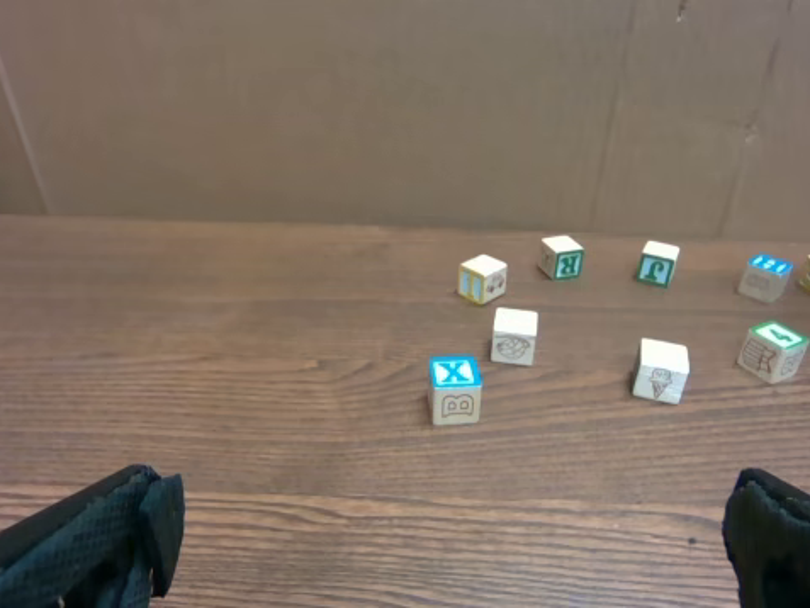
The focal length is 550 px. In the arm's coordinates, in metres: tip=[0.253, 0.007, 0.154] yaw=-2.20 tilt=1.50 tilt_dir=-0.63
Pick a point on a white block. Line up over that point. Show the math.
White block: pixel (513, 321)
Spot straight below the gripper: below the image
Gap right in the image ≈ 0.061 m
Gap up in the image ≈ 0.273 m
Image right, in the arm's axes = (cos(yaw), sin(yaw)) = (cos(-2.20), sin(-2.20)) = (-0.589, -0.808)
Image up, in the arm's axes = (-sin(yaw), cos(yaw)) = (0.808, -0.589)
Move = gap right × image right + gap up × image up = 0.061 × (-0.589, -0.808) + 0.273 × (0.808, -0.589) = (0.185, -0.210) m
Target = tip + move = (0.253, 0.007) + (0.185, -0.210) = (0.438, -0.203) m
Length of the move = √(0.185² + (-0.210)²) = 0.280 m
Lined up to begin with (within 0.02 m)? 0.280 ≥ 0.02, so no
